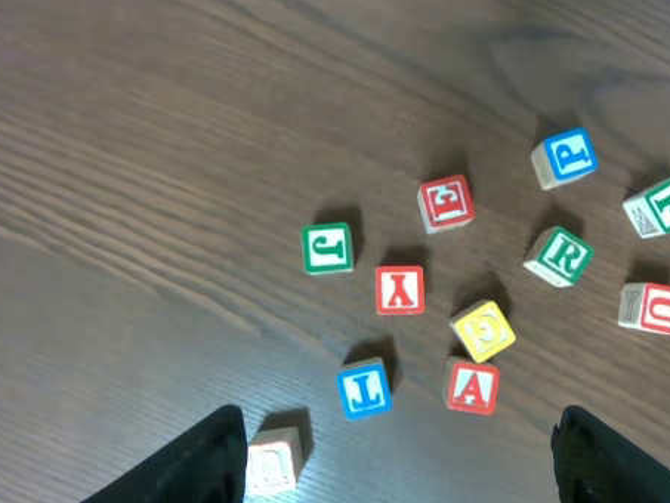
Check the distance from my fingertips to the yellow cube at column 479, row 324. No need to be exact.

9 in

how far r the fingers from the blue-lettered cube at column 361, row 376
No need to be exact.

8 in

